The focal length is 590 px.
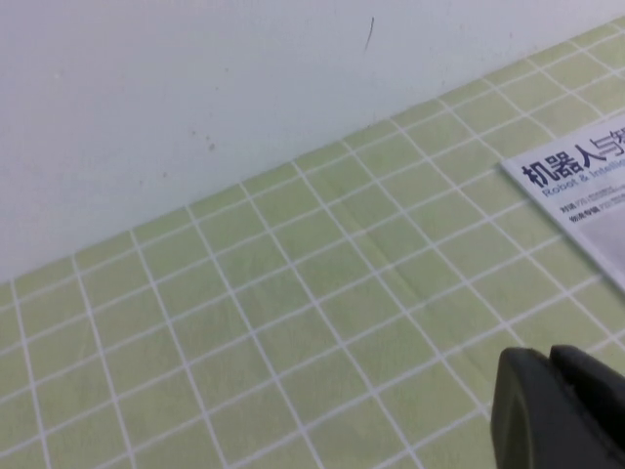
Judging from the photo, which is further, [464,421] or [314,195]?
[314,195]

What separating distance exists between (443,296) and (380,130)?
20.5cm

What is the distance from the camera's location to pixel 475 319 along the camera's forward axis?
0.409 meters

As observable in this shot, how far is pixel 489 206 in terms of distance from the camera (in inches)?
18.84

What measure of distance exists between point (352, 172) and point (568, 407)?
45.3cm

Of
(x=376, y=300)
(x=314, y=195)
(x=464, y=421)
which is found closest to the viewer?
(x=464, y=421)

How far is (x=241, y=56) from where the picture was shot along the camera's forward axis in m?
0.457

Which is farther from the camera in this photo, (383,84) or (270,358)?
(383,84)

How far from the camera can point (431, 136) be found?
0.549 m

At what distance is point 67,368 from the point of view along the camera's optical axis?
1.411 feet

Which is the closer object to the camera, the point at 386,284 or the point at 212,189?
the point at 386,284

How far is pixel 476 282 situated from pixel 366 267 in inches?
3.20

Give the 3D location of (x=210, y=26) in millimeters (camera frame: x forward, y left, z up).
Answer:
(430, 71, 156)

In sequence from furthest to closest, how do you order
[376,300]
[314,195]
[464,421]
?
[314,195], [376,300], [464,421]

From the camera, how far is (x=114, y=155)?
1.526ft

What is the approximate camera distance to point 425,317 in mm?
416

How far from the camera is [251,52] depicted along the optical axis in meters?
0.459

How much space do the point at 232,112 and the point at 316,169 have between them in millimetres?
96

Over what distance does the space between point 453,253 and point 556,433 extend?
380 millimetres

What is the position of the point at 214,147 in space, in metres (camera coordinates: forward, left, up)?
(0.503, 0.081, 0.081)

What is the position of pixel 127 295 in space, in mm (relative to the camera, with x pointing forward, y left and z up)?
(469, 144, -42)

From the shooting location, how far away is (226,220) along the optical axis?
1.678 ft

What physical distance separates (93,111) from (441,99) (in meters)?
0.328
